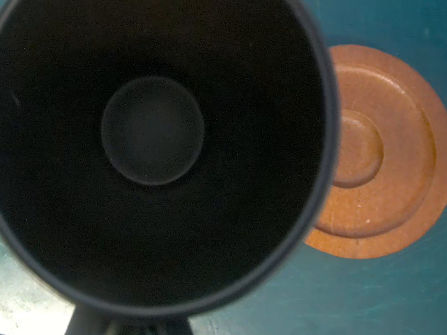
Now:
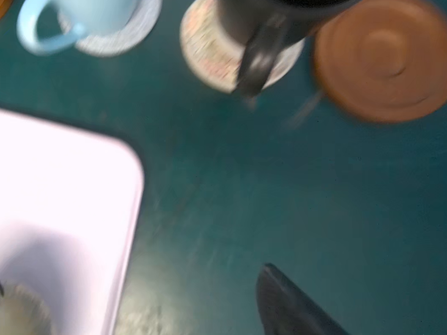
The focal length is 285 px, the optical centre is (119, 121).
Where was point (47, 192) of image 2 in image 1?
out of view
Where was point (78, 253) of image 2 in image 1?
out of view
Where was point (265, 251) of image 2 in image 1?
out of view
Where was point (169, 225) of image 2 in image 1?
out of view
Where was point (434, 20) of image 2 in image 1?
[411, 85]
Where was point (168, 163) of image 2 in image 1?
out of view
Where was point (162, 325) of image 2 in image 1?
out of view
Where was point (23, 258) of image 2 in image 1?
out of view
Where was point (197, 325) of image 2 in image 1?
out of view
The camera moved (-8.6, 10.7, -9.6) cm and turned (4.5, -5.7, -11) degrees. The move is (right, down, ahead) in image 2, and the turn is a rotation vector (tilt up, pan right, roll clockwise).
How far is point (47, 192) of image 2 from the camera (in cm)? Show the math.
In image 1: out of view, so can't triangulate
Depth ≈ 26.3 cm
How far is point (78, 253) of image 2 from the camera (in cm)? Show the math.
In image 1: out of view, so can't triangulate
Depth ≈ 25.1 cm
